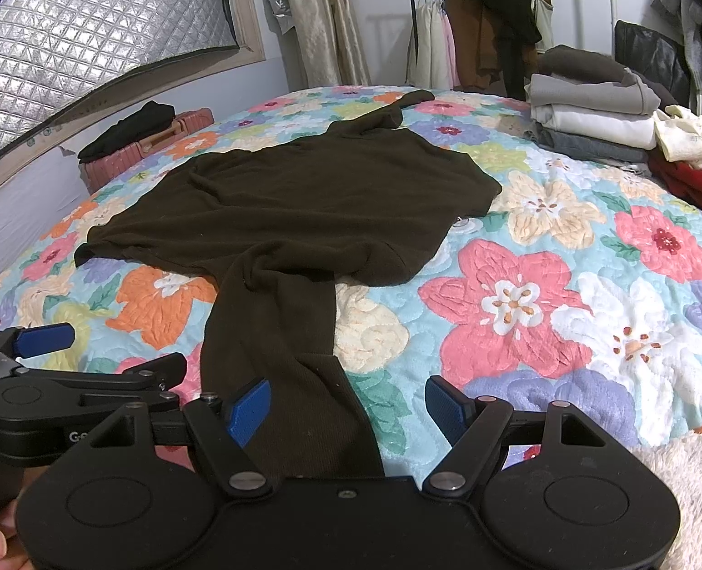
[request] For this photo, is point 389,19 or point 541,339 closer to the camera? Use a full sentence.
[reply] Looking at point 389,19 and point 541,339, the camera sits closer to point 541,339.
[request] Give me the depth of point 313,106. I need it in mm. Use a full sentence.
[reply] Looking through the camera, point 313,106 is about 844 mm away.
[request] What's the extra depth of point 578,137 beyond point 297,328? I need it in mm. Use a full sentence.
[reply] The camera's distance to point 578,137 is greater than its distance to point 297,328 by 199 mm.
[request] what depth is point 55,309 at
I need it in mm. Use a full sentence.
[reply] The photo places point 55,309 at a depth of 301 mm.
